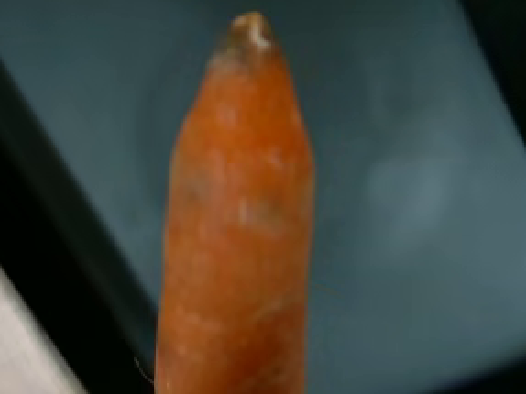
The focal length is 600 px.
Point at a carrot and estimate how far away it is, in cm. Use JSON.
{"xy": [230, 361], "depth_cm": 7.9}
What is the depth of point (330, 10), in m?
0.202
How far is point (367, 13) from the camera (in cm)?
20.1
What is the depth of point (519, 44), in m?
0.198
